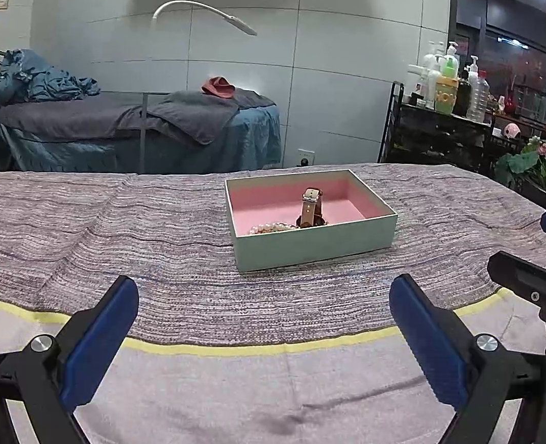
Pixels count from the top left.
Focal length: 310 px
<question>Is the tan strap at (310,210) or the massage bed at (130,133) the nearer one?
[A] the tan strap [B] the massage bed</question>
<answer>A</answer>
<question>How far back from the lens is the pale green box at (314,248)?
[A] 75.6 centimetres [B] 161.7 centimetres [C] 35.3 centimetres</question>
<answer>C</answer>
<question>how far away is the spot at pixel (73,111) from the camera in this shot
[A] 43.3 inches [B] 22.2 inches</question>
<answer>A</answer>
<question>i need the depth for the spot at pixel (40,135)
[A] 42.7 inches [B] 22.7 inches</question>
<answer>A</answer>
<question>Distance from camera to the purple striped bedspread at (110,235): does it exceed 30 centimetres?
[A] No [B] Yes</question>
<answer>B</answer>
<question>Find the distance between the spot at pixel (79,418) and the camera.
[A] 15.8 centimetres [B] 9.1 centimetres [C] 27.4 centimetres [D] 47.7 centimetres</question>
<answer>A</answer>
